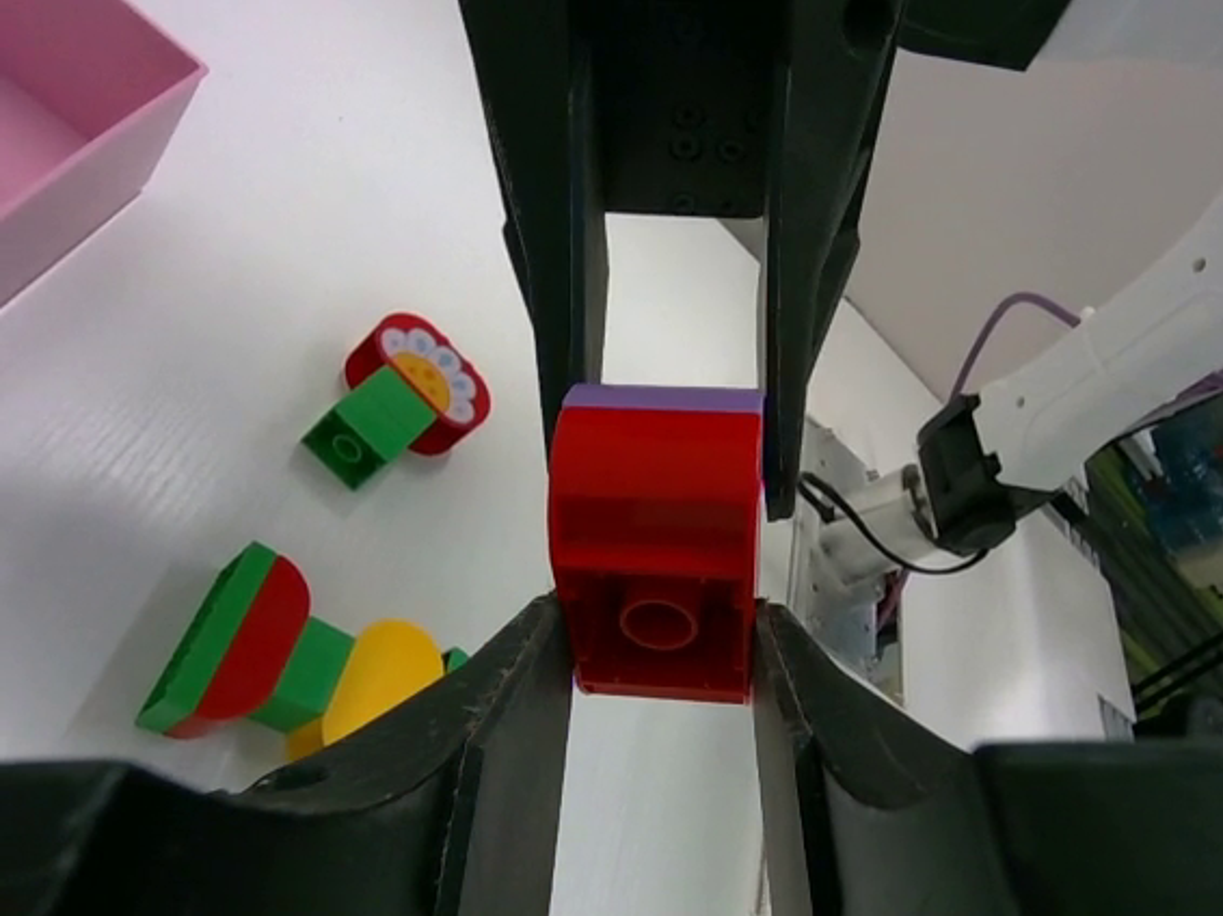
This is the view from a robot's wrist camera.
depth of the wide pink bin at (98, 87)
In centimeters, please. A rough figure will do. 32
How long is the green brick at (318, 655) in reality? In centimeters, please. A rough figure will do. 4
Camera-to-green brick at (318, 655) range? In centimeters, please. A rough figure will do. 30
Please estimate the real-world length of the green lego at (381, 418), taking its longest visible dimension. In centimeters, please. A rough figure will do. 5
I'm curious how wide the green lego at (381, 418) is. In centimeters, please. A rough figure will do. 3
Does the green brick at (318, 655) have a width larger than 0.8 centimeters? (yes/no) yes
